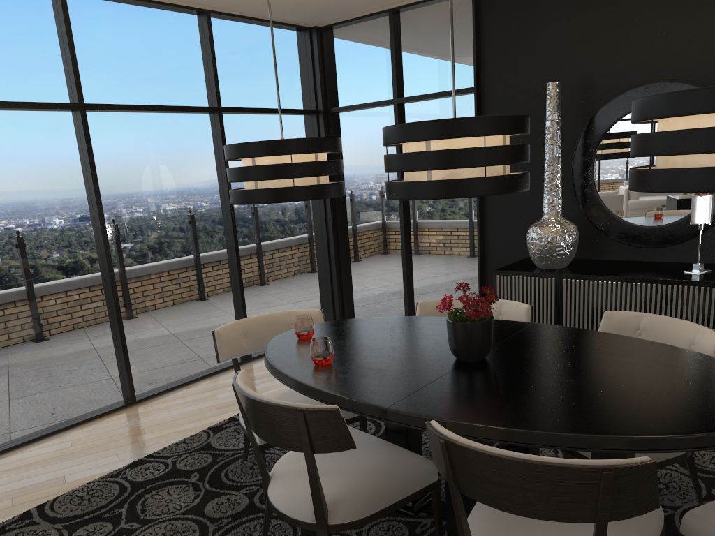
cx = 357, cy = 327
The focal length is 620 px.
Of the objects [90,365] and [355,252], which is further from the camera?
[355,252]

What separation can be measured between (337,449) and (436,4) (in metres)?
3.99

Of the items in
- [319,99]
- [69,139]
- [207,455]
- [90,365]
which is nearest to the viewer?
[207,455]

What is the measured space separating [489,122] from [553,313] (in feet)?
7.68

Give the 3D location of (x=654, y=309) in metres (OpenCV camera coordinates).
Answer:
(1.80, -0.11, 3.73)

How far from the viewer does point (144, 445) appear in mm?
3739

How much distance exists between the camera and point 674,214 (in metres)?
4.06

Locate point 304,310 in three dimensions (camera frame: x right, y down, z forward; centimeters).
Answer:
(-29, -9, 339)

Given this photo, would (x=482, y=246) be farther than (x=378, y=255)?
No

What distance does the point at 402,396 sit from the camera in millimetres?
2124

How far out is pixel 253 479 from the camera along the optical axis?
320 centimetres

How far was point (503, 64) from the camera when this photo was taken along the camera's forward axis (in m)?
4.53

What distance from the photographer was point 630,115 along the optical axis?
4.08 m

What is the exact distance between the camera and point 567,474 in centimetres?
153

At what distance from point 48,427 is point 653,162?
4.32 m

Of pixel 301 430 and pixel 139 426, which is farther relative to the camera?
pixel 139 426

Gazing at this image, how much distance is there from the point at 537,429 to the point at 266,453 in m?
2.02

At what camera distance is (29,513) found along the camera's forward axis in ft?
9.94

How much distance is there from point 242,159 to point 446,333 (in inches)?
47.9

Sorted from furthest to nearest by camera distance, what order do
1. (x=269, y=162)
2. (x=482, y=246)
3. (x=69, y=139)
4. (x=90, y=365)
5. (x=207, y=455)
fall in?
(x=482, y=246), (x=90, y=365), (x=69, y=139), (x=207, y=455), (x=269, y=162)

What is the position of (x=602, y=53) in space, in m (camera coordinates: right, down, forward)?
(1.63, -1.82, 4.10)

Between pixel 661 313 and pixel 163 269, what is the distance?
11.1 feet

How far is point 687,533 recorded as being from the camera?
76.5 inches
